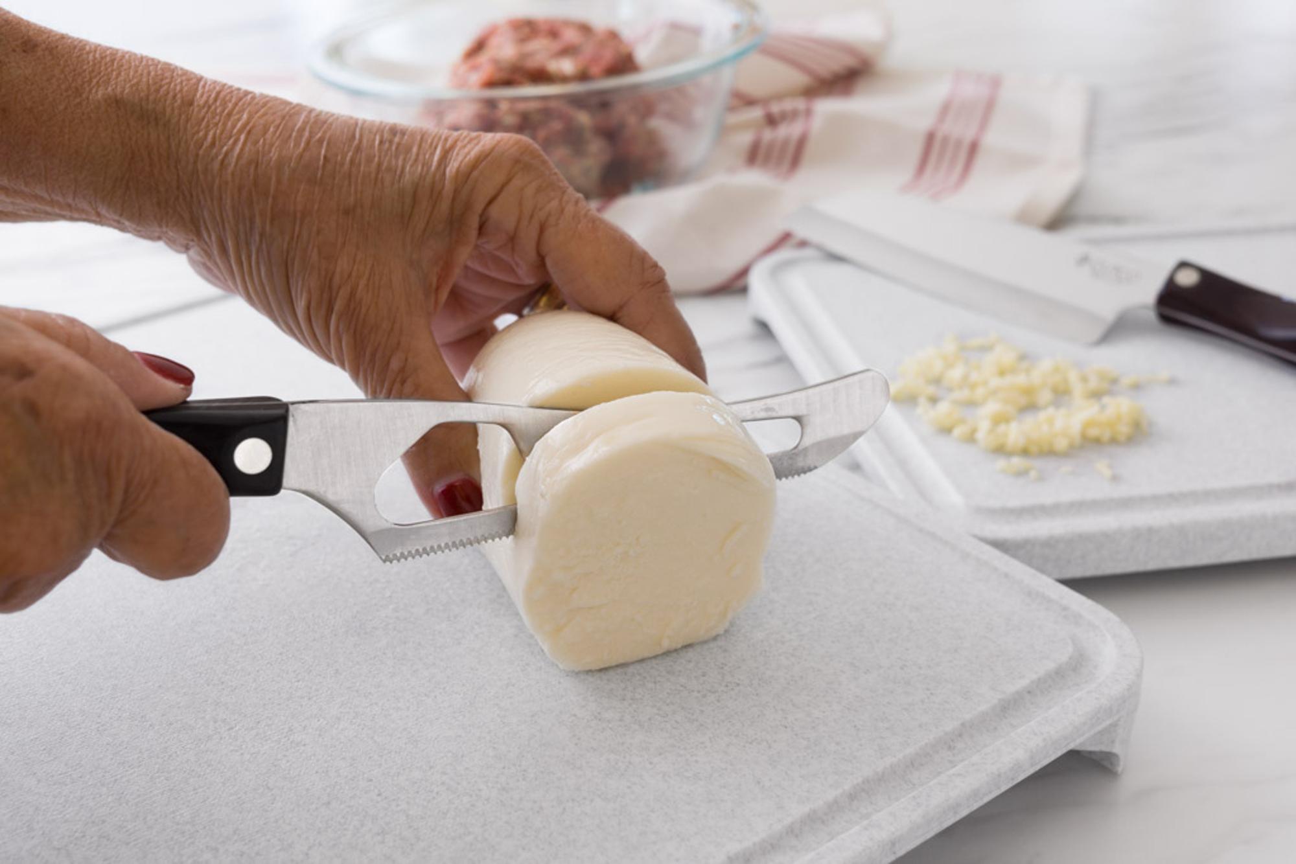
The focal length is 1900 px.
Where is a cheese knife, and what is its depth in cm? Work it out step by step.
Pixel: (390, 426)
Edges: (162, 426), (877, 416)
Apparent size = sqrt((877 - 162)^2 + (426 - 416)^2) = 715 px
Real size ≈ 16.4 cm
Distance from the camera = focal length * real size / apparent size = 1900 * 16.4 / 715 = 43.6 cm
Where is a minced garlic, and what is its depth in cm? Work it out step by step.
Pixel: (1018, 400)
Edges: (897, 382), (1145, 418)
Apparent size = sqrt((1145 - 897)^2 + (418 - 382)^2) = 251 px
Real size ≈ 7.6 cm
Distance from the camera = focal length * real size / apparent size = 1900 * 7.6 / 251 = 57.5 cm
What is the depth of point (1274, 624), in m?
0.491
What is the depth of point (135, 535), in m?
0.411
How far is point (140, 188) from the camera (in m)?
0.495
